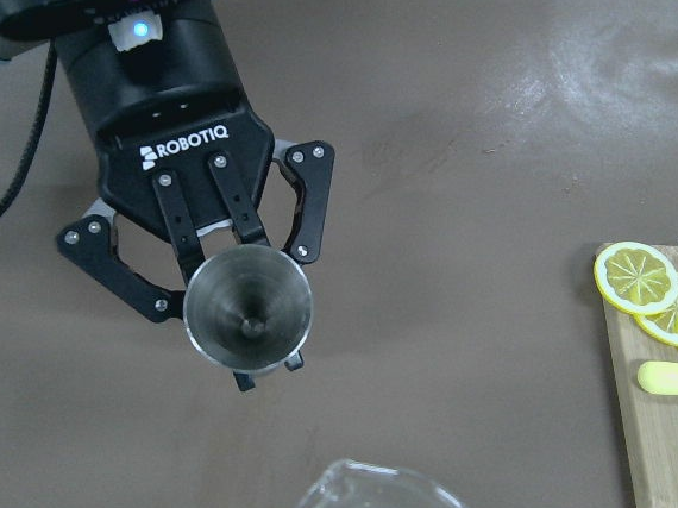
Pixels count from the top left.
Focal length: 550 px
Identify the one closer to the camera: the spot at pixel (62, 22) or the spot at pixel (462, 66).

spot at pixel (62, 22)

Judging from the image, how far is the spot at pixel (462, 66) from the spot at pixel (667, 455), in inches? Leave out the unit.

14.3

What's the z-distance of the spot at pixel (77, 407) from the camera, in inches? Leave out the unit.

14.9

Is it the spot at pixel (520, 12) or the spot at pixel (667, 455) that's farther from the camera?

spot at pixel (520, 12)

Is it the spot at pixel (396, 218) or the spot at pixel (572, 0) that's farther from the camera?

spot at pixel (572, 0)

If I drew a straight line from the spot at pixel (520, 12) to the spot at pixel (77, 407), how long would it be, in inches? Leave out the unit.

21.1

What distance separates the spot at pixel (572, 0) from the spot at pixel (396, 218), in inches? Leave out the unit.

12.6

